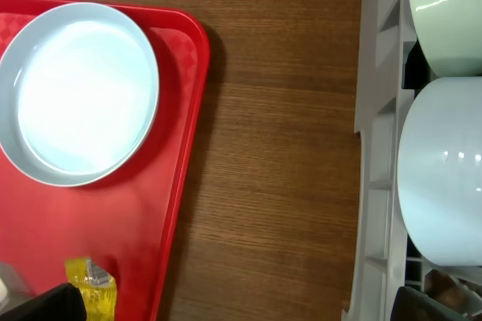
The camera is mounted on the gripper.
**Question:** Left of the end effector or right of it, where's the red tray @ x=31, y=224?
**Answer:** I'm going with left.

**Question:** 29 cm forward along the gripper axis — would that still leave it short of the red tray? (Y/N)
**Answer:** N

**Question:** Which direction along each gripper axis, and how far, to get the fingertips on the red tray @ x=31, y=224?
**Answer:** Shift 21.3 cm to the left, 11.1 cm down and 21.8 cm forward.

